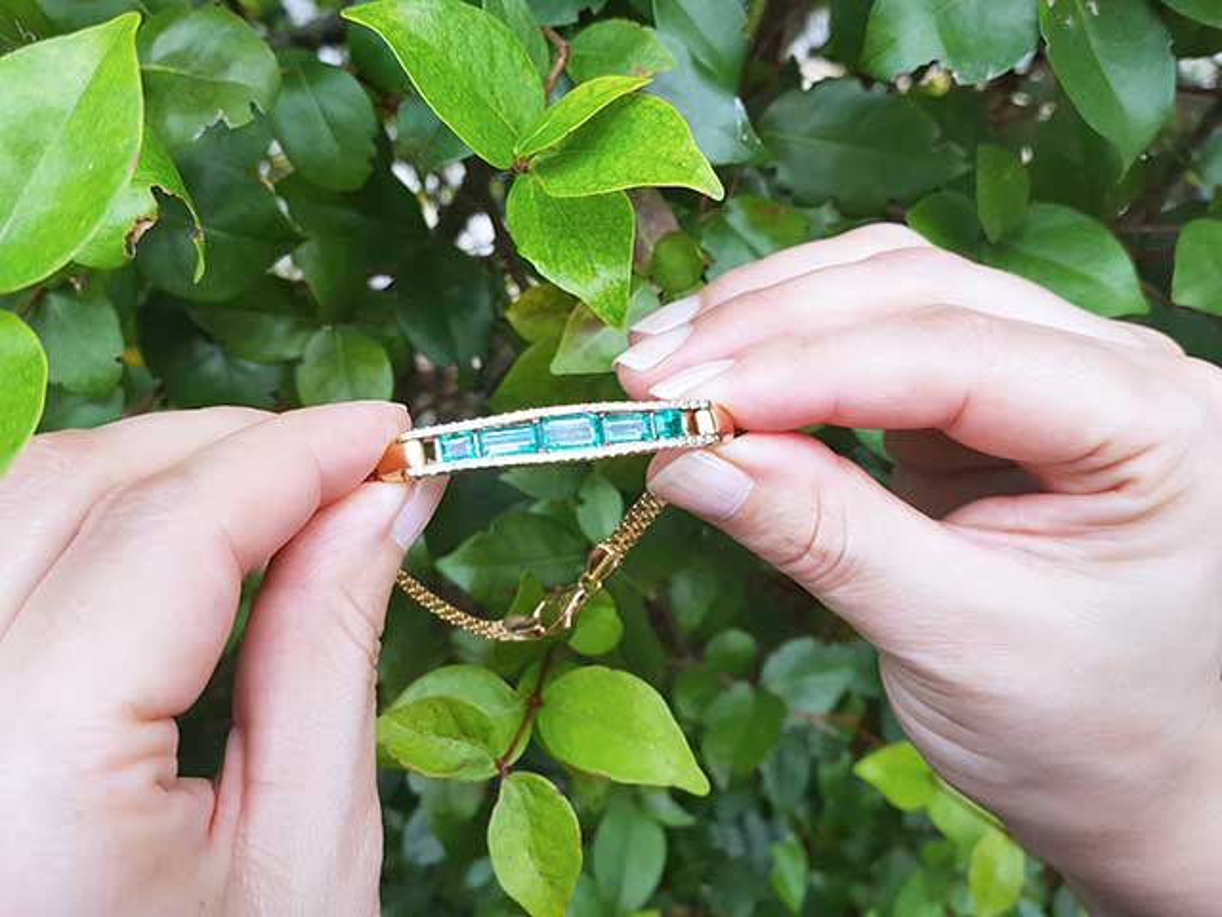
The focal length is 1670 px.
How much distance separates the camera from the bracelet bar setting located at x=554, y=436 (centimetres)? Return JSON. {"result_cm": 18.9}
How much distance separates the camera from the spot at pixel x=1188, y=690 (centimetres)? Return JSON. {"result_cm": 22.8}
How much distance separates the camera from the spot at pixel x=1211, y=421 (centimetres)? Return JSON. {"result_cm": 21.6}
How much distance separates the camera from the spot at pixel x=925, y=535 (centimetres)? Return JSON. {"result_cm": 21.0}
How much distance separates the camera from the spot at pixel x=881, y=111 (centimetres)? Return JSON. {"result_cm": 23.1}
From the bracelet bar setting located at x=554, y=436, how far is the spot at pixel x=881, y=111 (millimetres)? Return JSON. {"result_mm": 76}
